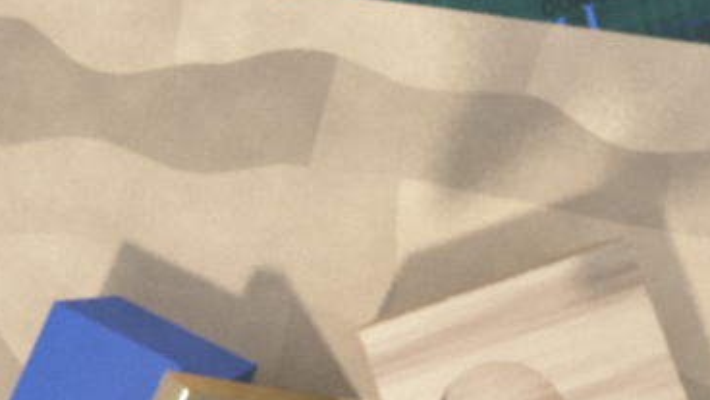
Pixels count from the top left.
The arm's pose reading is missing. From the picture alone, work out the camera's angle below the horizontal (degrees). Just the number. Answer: 80
